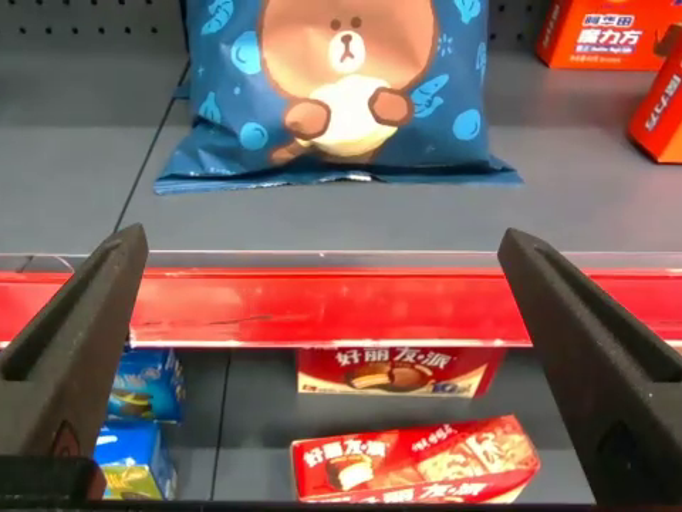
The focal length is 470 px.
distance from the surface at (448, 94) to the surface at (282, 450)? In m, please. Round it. 0.46 m
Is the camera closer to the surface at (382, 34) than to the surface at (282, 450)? yes
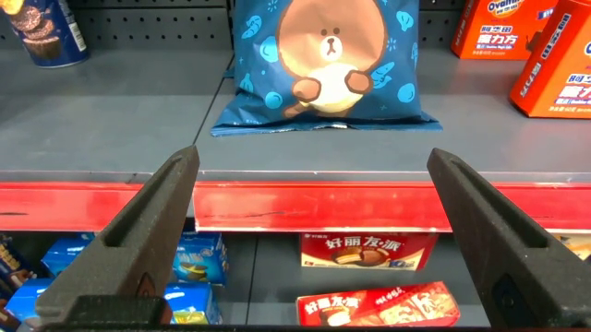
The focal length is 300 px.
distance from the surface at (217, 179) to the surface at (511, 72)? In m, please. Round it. 0.40 m
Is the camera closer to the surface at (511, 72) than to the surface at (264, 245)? yes
